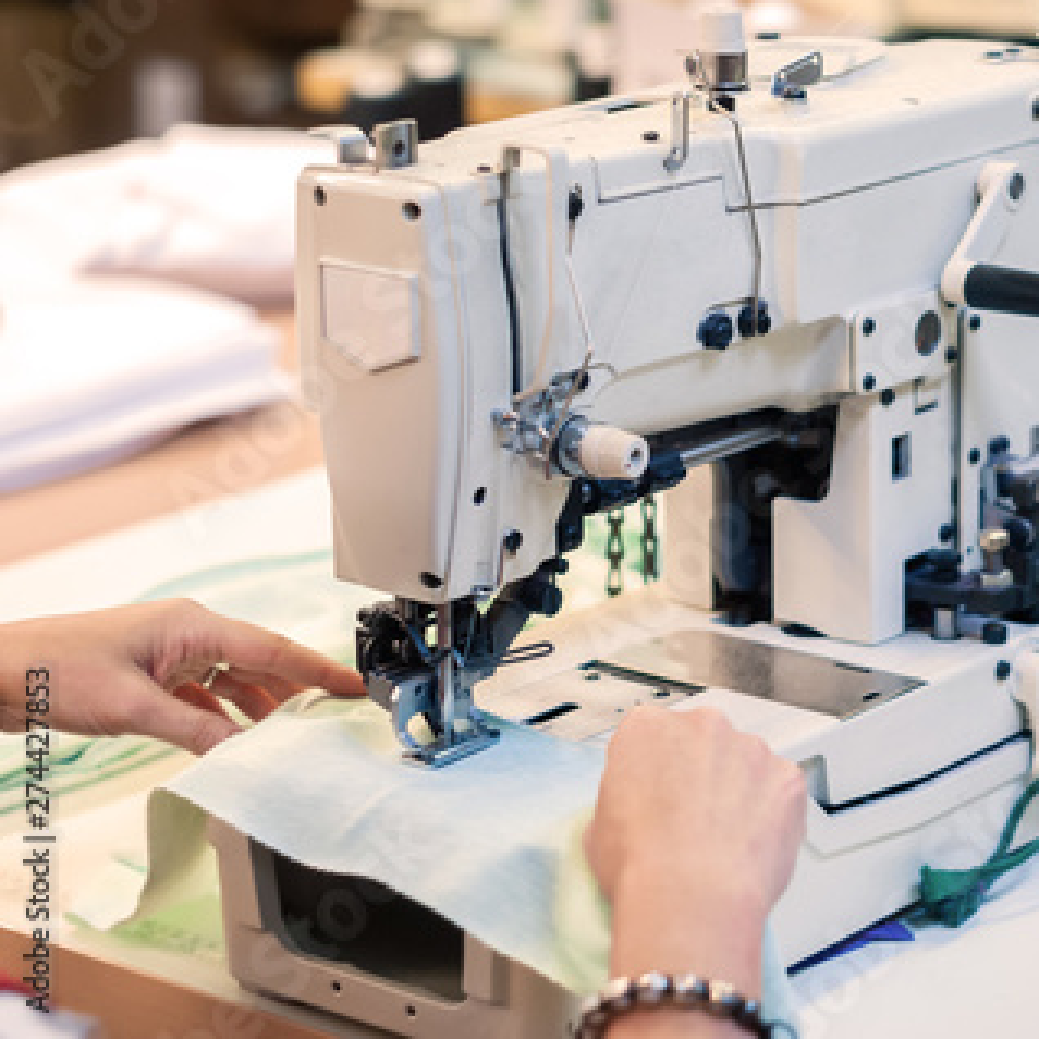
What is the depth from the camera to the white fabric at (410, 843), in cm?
178.9
